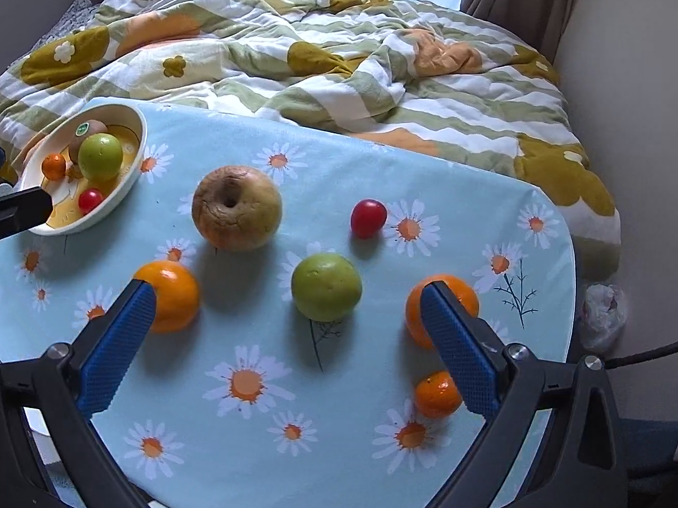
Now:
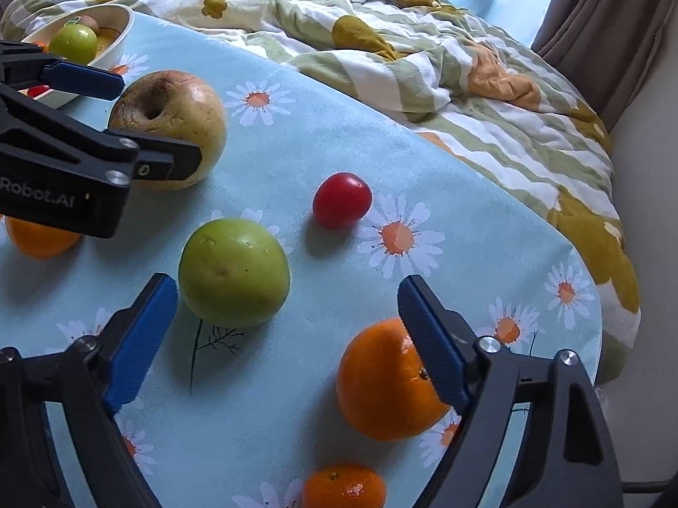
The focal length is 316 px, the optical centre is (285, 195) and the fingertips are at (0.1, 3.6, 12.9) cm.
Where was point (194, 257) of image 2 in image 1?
[307, 286]
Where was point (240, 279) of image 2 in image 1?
[340, 287]
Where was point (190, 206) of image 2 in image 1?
[269, 255]
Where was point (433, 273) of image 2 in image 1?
[439, 244]
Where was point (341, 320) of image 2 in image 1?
[393, 291]
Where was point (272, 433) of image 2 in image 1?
[382, 375]
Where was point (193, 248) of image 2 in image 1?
[302, 281]
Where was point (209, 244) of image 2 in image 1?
[314, 274]
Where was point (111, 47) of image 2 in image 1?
[141, 149]
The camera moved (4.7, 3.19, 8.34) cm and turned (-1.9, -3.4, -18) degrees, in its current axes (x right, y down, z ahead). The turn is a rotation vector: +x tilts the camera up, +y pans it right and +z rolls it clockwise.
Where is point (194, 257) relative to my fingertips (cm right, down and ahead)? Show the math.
Match in image 1: (307, 286)
Lens distortion: small
With the camera's turn undone = (307, 286) rotated by (1.9, 3.4, 18) degrees = (298, 280)
Parallax in x = 298 - 194 = 104 px
Pixels from centre = 298 - 285 = 13 px
Depth = (focal length × move right - pixels from centre × move ahead) / parallax = (316 × 4.7 - 13 × 8.34) / 104 = (1485.2 - 108.42) / 104 = 1376.78 / 104 = 13.2 cm
Right of the camera ≈ -4.0 cm
Down from the camera ≈ 2.7 cm
From the fingertips = (right, down, depth) - fingertips = (-4.0, 2.7, 13.2) - (0.1, 3.6, 12.9) = (-4.1, -0.9, 0.3) cm
Between the fingers? maybe
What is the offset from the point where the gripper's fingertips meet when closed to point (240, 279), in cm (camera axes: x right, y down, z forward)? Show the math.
Match in image 1: (340, 287)
Lens distortion: small
With the camera's turn undone = (340, 287) rotated by (1.9, 3.4, 18) degrees = (329, 292)
Parallax in x = 329 - 240 = 89 px
Pixels from centre = 329 - 285 = 44 px
Depth = (focal length × move right - pixels from centre × move ahead) / parallax = (316 × 4.7 - 44 × 8.34) / 89 = (1485.2 - 366.96) / 89 = 1118.24 / 89 = 12.6 cm
Right of the camera = (x - centre x) × depth / focal length = (240 - 285) × 12.6 / 316 = -1.8 cm
Down from the camera = (y - centre y) × depth / focal length = (279 - 195) × 12.6 / 316 = 3.3 cm
From the fingertips = (right, down, depth) - fingertips = (-1.8, 3.3, 12.6) - (0.1, 3.6, 12.9) = (-1.9, -0.3, -0.3) cm
Between the fingers? yes
